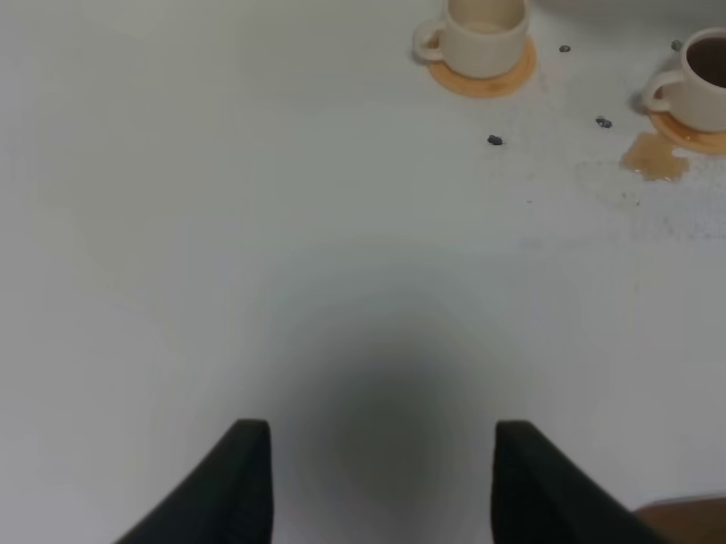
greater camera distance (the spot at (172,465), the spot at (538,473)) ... spot at (172,465)
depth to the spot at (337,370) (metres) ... 0.359
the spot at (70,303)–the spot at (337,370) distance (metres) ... 0.152
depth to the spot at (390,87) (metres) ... 0.462
